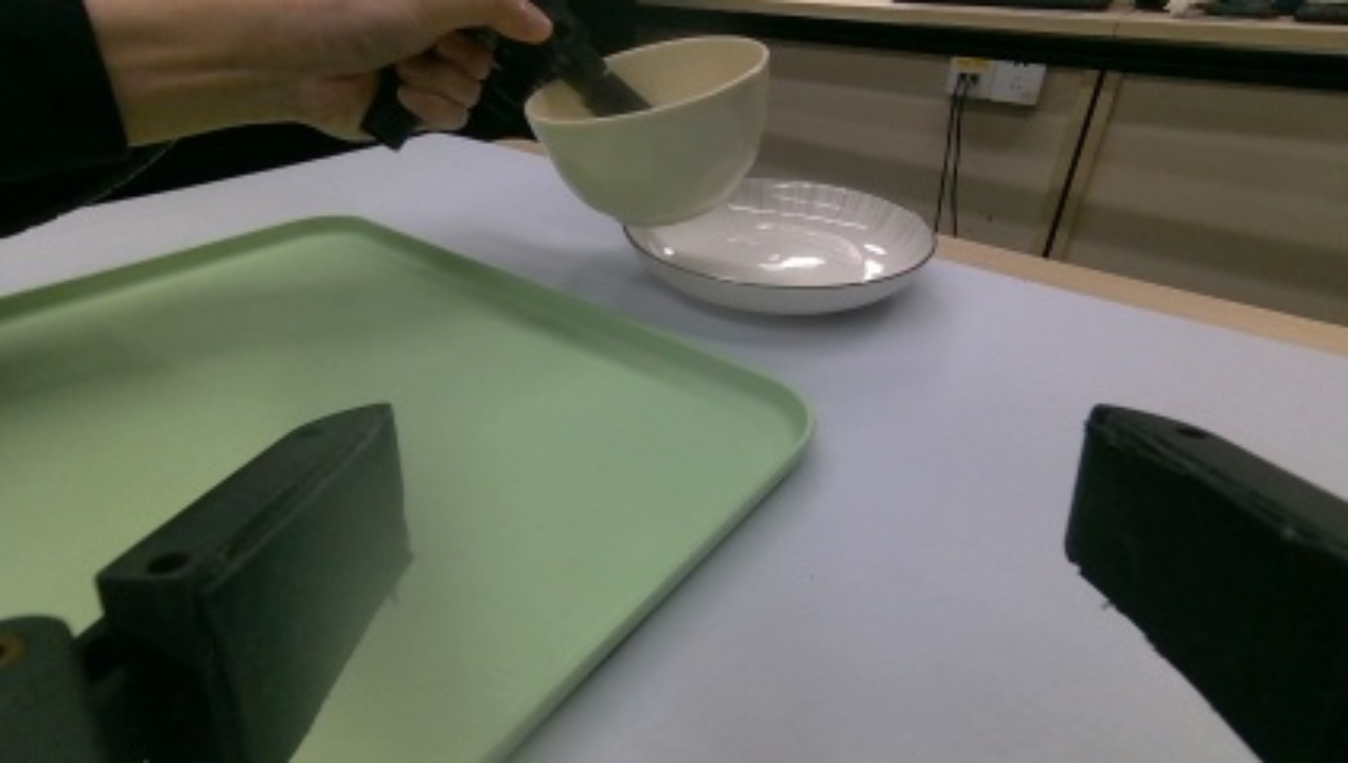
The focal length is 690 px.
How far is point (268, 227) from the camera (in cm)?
43.1
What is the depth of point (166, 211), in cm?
49.7
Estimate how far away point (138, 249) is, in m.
0.435
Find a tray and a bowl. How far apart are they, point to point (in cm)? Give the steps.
Tray: pixel (602, 443), depth ≈ 27.1 cm
Bowl: pixel (653, 163), depth ≈ 31.0 cm
Gap across the image ≈ 12.3 cm
Depth gap = 31.0 - 27.1 = 3.9 cm
Straight-line distance = √(gap across the image² + depth gap²) = √(12.3² + 3.9²) = 12.9 cm
